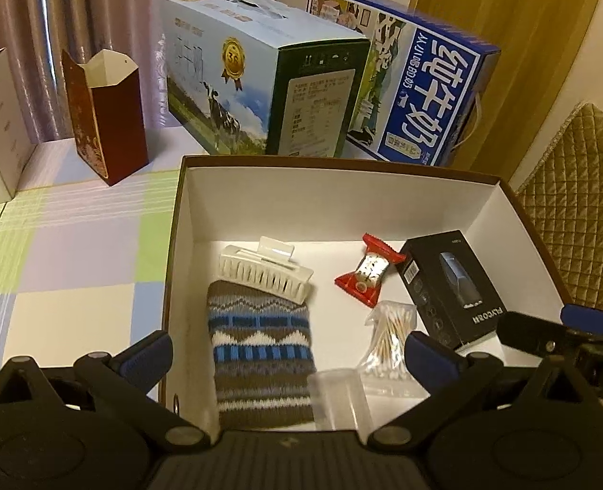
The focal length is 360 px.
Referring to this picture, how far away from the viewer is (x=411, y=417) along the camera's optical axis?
0.216 ft

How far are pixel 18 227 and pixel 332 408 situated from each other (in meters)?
0.42

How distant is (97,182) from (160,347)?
1.264ft

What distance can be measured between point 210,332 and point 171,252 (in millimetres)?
96

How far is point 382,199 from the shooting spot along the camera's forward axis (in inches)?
14.19

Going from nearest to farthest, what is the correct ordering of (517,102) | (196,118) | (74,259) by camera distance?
(74,259) < (196,118) < (517,102)

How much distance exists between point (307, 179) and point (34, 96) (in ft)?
4.16

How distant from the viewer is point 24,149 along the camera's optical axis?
15.75 inches

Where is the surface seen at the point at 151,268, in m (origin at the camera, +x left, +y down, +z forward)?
(0.156, 0.024, 0.347)

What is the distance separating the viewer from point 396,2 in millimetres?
434

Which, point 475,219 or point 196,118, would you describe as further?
point 196,118

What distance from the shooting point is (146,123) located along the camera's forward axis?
1262mm

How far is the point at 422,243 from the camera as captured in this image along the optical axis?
36.7 centimetres

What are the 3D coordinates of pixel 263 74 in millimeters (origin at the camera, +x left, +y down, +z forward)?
(35, -160, 305)

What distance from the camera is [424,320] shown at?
1.156 feet

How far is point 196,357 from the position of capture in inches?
11.12

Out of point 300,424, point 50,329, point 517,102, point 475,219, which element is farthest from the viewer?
point 517,102

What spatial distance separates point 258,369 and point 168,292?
109 millimetres

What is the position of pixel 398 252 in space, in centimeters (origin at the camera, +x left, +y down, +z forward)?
(-11.4, 0.8, 40.7)

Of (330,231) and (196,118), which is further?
(196,118)

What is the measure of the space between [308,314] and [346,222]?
0.11 metres

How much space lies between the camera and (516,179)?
0.84 m

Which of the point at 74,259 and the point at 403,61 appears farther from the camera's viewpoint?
the point at 403,61
